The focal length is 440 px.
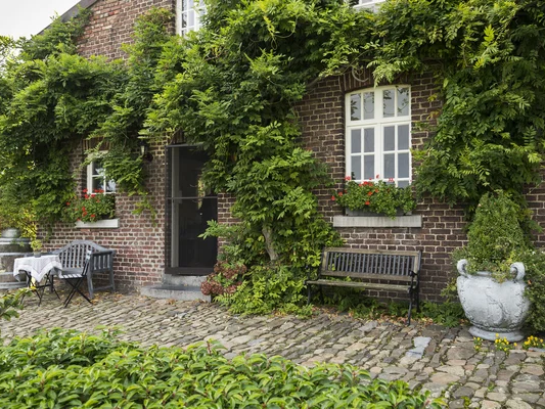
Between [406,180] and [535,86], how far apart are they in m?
1.99

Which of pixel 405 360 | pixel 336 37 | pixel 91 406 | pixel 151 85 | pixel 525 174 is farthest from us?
pixel 151 85

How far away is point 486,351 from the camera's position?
4.55 meters

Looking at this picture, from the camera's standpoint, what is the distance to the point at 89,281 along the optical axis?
756 cm

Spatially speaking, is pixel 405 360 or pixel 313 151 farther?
pixel 313 151

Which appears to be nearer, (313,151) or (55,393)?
(55,393)

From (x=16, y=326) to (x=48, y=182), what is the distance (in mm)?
3915

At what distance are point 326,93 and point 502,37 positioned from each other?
2.54 m

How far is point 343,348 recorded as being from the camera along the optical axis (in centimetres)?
476

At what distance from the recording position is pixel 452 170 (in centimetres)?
550

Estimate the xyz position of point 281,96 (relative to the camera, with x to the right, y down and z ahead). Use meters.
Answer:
(0.14, -1.63, 6.71)

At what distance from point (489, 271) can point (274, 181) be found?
122 inches

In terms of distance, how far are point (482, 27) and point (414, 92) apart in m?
1.19

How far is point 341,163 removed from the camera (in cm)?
679

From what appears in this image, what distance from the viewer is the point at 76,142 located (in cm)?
928

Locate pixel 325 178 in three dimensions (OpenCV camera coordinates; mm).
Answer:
(815, -399, 6790)

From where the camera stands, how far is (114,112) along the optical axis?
8089 millimetres

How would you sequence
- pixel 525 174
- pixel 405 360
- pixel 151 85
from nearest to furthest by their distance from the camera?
pixel 405 360, pixel 525 174, pixel 151 85

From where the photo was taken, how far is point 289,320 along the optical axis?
5.93m

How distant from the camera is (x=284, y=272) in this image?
6.58m

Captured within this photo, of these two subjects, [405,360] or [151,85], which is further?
[151,85]

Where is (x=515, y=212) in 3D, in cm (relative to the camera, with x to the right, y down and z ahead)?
(288, 9, 520)

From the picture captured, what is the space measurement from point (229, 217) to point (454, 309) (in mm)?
3876
